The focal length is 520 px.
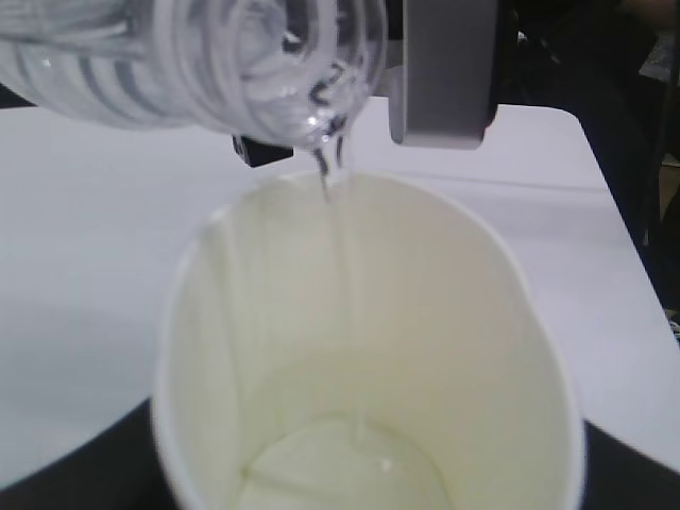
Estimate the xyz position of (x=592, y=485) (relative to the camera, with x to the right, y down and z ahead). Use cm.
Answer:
(3.1, 3.0, 6.5)

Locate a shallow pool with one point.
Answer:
(340, 466)

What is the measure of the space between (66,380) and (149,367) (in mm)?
37

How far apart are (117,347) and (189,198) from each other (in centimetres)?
14.2

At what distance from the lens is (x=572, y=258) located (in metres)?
0.326

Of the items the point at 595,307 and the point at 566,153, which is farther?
the point at 566,153

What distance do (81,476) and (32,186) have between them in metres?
0.378

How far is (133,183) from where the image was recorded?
15.45 inches

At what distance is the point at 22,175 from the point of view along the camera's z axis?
0.397 metres

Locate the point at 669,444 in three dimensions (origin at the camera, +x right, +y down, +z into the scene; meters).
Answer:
(0.140, 0.088, 0.223)

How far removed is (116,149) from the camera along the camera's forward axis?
437 mm

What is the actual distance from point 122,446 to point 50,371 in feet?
0.679

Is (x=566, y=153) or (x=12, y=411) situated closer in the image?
(x=12, y=411)

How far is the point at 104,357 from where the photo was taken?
258 millimetres

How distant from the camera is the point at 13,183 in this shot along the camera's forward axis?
0.389 metres

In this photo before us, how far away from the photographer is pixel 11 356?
0.845 feet

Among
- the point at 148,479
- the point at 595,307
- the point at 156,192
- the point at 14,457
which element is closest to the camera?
the point at 148,479

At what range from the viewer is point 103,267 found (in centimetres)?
31.4
